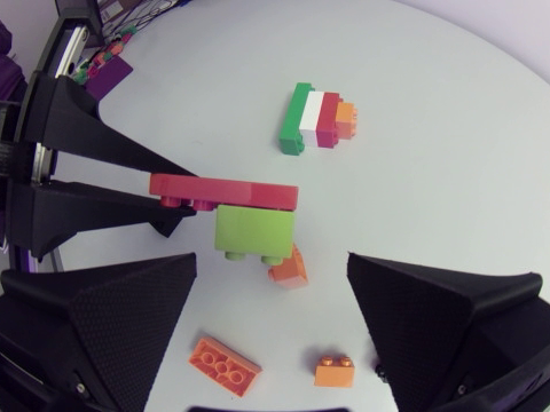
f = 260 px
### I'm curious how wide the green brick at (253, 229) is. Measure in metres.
Around 0.018 metres, I'd say.

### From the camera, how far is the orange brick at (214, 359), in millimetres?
Depth: 201 millimetres.

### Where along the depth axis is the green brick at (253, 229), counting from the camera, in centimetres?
The green brick at (253, 229) sits about 10.1 centimetres away.

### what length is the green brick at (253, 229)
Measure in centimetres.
Best guess, 3.0 centimetres.

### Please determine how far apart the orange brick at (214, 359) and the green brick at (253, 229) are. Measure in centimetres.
approx 17.8 centimetres

